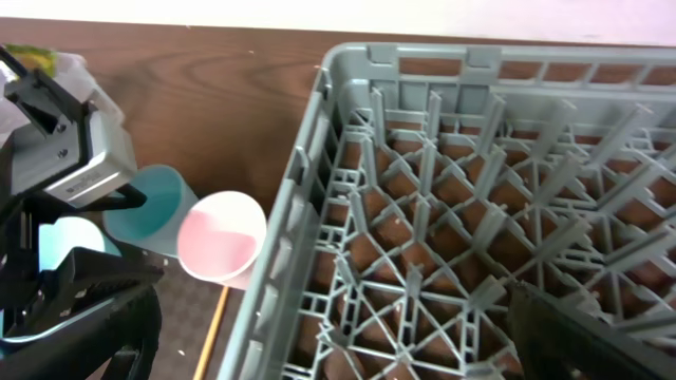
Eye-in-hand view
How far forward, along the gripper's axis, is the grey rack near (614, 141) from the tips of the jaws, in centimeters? About 22.4 cm.
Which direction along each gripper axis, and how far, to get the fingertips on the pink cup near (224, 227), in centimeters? 9.1 cm to the left, 7.4 cm down and 16.9 cm forward.
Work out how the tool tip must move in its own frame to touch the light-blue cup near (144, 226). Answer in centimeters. 18.2 cm to the left, 9.6 cm down and 20.5 cm forward.
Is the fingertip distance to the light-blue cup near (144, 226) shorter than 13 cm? No.
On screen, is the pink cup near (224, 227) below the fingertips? No.
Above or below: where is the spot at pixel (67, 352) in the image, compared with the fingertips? Below.
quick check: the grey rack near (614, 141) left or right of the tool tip Right.
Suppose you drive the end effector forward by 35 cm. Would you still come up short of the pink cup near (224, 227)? No.
